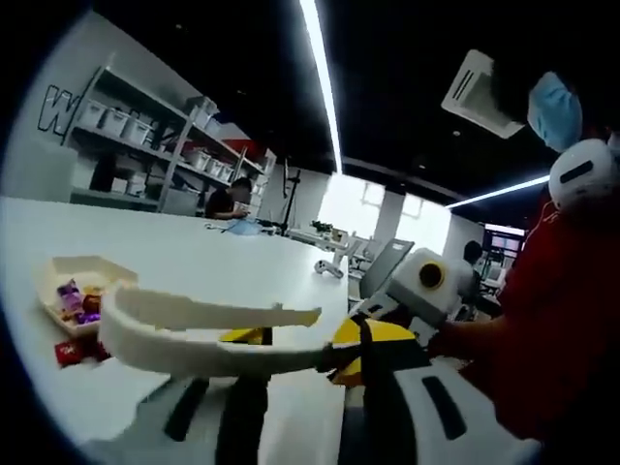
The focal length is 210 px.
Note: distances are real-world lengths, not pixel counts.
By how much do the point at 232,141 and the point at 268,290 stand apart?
405.6 cm

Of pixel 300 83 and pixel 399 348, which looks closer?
pixel 399 348

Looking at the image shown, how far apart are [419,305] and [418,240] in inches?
220.73

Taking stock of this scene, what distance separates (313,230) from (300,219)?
1.692 meters

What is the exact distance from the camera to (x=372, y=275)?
1097 millimetres

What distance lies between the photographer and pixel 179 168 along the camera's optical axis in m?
2.514

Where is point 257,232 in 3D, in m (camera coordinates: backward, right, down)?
(-1.507, -0.426, -0.004)

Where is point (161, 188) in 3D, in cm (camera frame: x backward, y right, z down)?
(-235.5, -225.1, -66.5)

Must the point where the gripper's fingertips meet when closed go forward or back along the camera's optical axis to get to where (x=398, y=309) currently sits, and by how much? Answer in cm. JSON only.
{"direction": "forward", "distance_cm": 5.9}

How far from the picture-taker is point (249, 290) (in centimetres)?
45.8

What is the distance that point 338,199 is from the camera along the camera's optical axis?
17.849 ft

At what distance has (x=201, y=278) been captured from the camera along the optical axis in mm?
418

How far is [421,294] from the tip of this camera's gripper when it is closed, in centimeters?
11.8

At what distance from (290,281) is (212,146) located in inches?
123.70

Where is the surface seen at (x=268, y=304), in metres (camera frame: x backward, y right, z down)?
(-0.416, -0.097, 0.153)

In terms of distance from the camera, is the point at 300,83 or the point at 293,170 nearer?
the point at 300,83

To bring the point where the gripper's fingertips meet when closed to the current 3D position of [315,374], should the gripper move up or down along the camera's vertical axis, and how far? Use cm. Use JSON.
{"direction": "down", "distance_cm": 13.8}

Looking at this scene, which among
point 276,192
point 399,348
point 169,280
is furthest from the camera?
point 276,192

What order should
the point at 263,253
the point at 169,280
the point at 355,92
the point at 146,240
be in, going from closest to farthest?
1. the point at 169,280
2. the point at 146,240
3. the point at 263,253
4. the point at 355,92

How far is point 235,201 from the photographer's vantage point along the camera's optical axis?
2.205 meters

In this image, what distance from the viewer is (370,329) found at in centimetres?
9.3

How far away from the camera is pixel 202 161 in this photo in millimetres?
2501

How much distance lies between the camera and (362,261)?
4.437 m

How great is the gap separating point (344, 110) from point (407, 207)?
11.452ft

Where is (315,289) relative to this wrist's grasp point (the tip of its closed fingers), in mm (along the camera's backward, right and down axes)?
(-495, 8, 122)

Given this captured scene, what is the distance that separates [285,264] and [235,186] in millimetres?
1710

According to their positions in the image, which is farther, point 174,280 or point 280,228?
point 280,228
